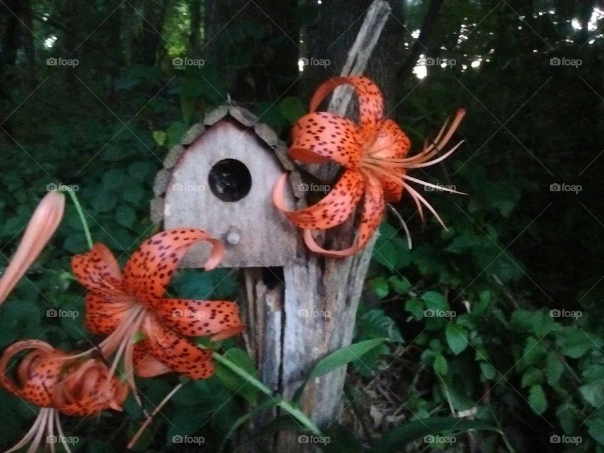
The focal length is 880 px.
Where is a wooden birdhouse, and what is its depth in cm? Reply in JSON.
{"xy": [227, 190], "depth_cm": 96.5}
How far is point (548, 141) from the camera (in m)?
1.29
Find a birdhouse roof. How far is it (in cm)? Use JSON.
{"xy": [199, 131], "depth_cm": 88.7}
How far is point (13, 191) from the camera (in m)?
1.26
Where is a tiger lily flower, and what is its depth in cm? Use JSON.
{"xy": [360, 163], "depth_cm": 90.7}
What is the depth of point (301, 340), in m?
1.00
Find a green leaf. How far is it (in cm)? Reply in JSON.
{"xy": [343, 357], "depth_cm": 97.8}
